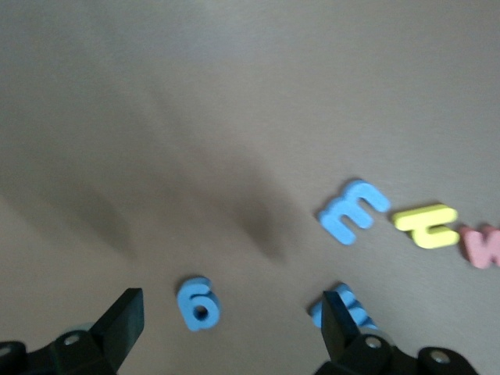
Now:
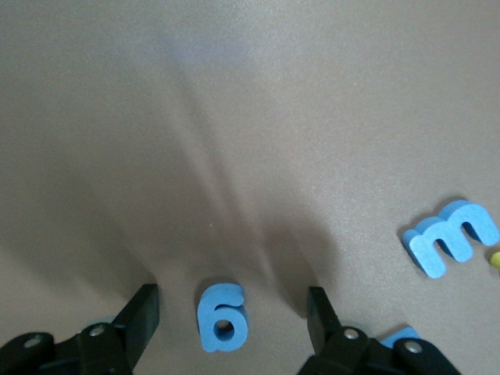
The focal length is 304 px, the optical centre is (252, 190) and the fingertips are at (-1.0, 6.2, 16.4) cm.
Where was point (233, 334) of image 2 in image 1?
[208, 315]
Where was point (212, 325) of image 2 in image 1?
[190, 311]
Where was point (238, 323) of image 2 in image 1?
[210, 307]
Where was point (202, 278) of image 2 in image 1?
[177, 277]
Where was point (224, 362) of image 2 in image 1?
[207, 337]
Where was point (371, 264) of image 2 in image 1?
[299, 242]
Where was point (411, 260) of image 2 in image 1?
[327, 234]
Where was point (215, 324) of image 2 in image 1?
[193, 309]
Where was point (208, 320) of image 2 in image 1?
[187, 308]
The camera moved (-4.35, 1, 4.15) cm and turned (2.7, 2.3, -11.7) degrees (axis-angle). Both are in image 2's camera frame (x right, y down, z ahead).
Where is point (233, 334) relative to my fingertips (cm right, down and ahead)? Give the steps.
In image 1: (208, 315)
Lens distortion: small
Without the rotation = (208, 315) rotated by (-2.7, -2.3, 11.7) degrees = (168, 320)
Shift in x = 168 - 233 = -65 px
Pixels from centre = 168 - 252 = -84 px
Depth = (focal length * move right - pixels from centre * move ahead) / shift = (304 * (-4.35) - (-84) * 4.15) / (-65) = (-1322.4 - (-348.6)) / (-65) = -973.8 / (-65) = 15.0 cm
Right of the camera = (x - centre x) * depth / focal length = (233 - 252) * 15.0 / 304 = -0.9 cm
Down from the camera = (y - centre y) * depth / focal length = (334 - 190) * 15.0 / 304 = 7.1 cm
Offset = (right, down, depth) - fingertips = (-0.9, 7.1, 15.0) - (-1.0, 6.2, 16.4) = (0.1, 0.9, -1.4) cm
Would the fingertips close on that exact spot? yes
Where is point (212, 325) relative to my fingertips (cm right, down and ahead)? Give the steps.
In image 1: (190, 311)
Lens distortion: small
Without the rotation = (190, 311) rotated by (-2.7, -2.3, 11.7) degrees = (150, 312)
Shift in x = 150 - 212 = -62 px
Pixels from centre = 150 - 252 = -102 px
Depth = (focal length * move right - pixels from centre * move ahead) / shift = (304 * (-4.35) - (-102) * 4.15) / (-62) = (-1322.4 - (-423.3)) / (-62) = -899.1 / (-62) = 14.5 cm
Right of the camera = (x - centre x) * depth / focal length = (212 - 252) * 14.5 / 304 = -1.9 cm
Down from the camera = (y - centre y) * depth / focal length = (325 - 190) * 14.5 / 304 = 6.4 cm
Offset = (right, down, depth) - fingertips = (-1.9, 6.4, 14.5) - (-1.0, 6.2, 16.4) = (-0.9, 0.2, -1.9) cm
Would the fingertips close on that exact spot? yes
